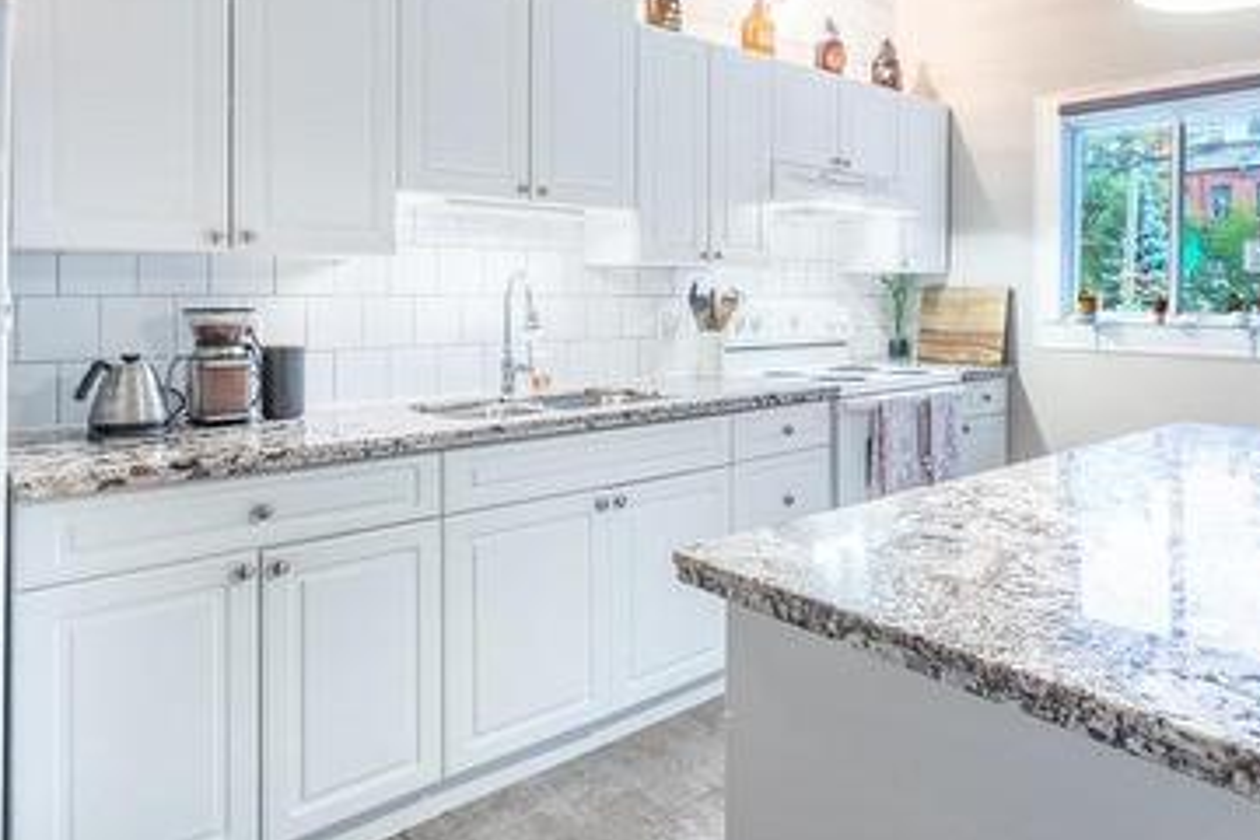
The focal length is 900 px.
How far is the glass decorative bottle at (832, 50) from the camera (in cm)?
377.0
